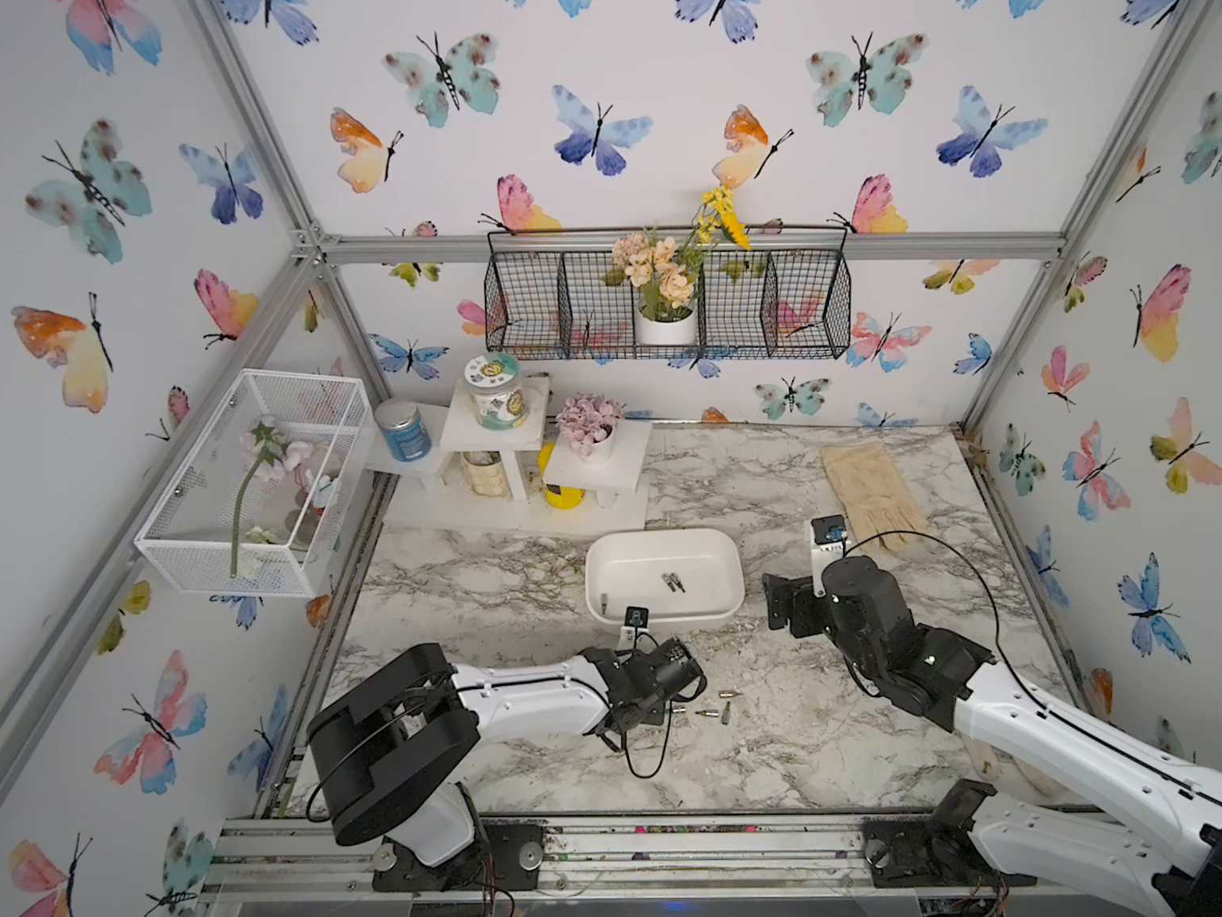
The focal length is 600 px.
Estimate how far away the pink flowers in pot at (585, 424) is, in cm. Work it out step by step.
Edges: (557, 415), (613, 434)
True size: about 8.8 cm
Size in pixels = sqrt((613 - 557)^2 + (434 - 415)^2) = 59 px
Depth = focal length * true size / size in pixels = 600 * 8.8 / 59 = 89.5 cm
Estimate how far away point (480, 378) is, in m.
0.855
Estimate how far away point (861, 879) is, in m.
0.743
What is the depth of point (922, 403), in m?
1.216
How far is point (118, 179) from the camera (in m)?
0.649
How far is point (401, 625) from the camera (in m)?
0.959
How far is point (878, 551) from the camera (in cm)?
104.3
